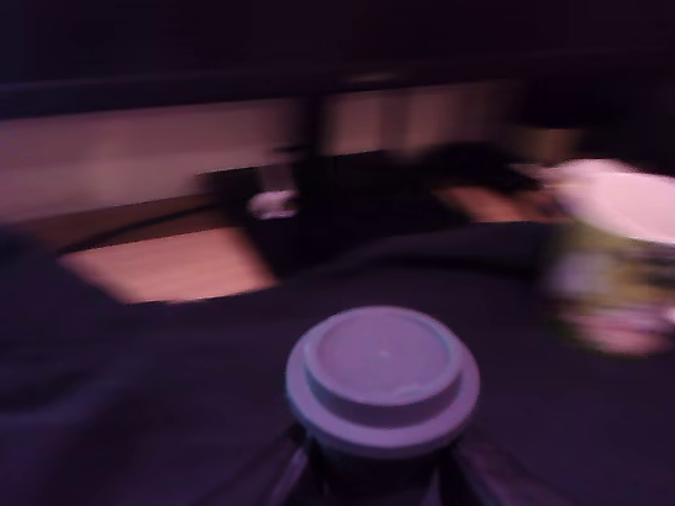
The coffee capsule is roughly 3.2 centimetres across.
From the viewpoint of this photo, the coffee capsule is 9.5 centimetres away.
